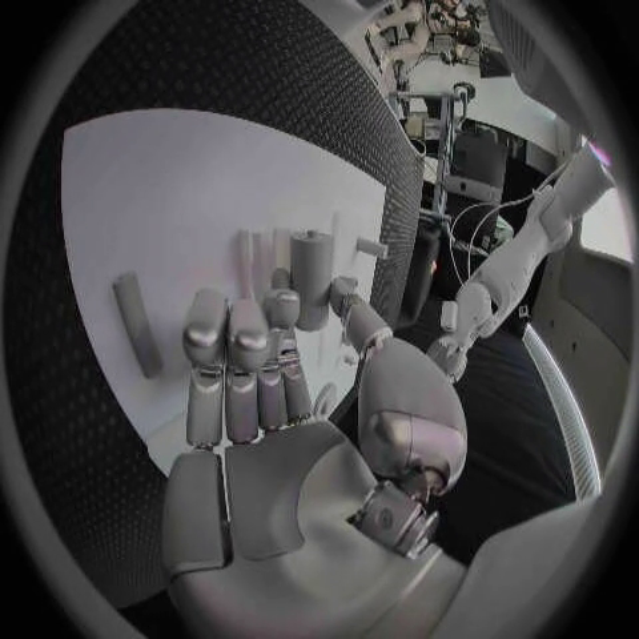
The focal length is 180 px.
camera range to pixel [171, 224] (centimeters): 7.9
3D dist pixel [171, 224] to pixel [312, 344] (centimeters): 18.7
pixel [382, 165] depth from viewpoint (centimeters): 25.4
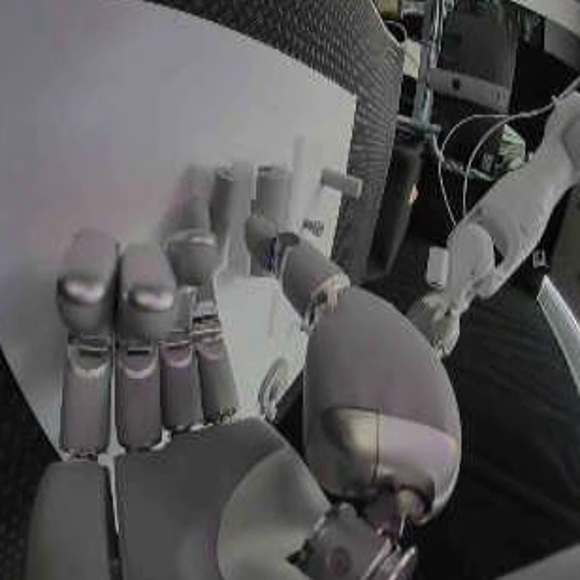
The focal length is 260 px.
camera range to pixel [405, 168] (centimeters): 131.9
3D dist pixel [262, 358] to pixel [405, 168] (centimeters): 138.6
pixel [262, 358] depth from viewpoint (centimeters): 28.7
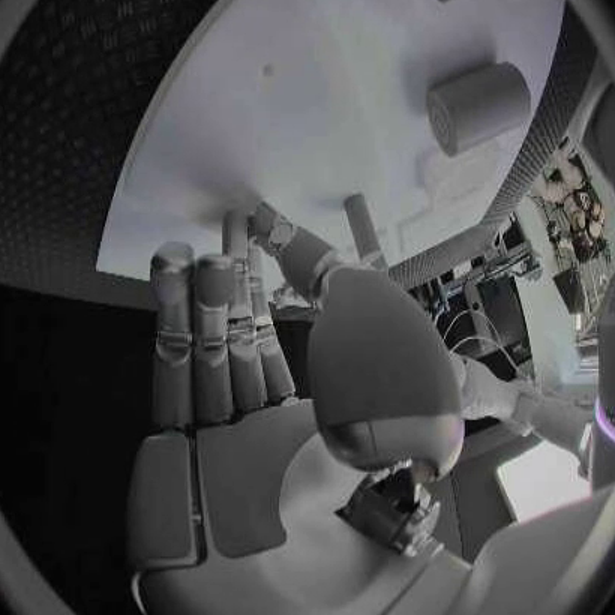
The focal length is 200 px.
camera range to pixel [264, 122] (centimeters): 7.6
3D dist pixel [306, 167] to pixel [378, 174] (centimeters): 5.9
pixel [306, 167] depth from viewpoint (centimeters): 11.0
